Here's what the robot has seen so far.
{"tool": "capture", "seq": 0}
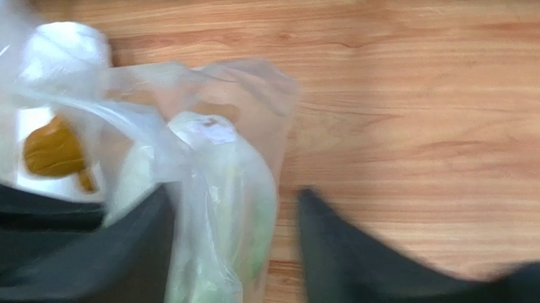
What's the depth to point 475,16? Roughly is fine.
Roughly 365 millimetres from the viewpoint.
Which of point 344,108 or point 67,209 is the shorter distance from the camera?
Point 67,209 is closest.
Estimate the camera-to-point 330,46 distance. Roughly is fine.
Roughly 391 millimetres from the viewpoint.
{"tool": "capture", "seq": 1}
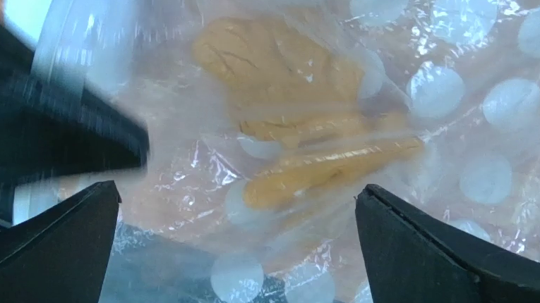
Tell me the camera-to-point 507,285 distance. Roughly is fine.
Approximately 70 millimetres.
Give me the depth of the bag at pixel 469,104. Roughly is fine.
267 millimetres or so.
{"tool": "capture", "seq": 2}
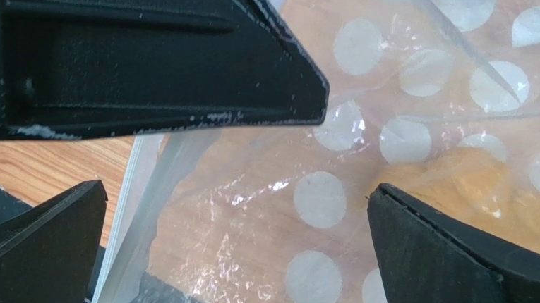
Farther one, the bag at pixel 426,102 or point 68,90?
The bag at pixel 426,102, I'd say.
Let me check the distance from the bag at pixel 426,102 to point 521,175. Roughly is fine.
roughly 64 millimetres
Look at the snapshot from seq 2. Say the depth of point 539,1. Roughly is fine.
The camera is 275 millimetres from point 539,1.
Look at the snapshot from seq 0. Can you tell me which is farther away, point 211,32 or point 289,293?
That's point 211,32.
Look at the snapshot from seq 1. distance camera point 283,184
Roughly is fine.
Estimated at 287 millimetres.
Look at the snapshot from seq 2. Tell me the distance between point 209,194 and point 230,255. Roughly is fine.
39 millimetres or so.
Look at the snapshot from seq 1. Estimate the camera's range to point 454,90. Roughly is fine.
Its depth is about 268 millimetres.
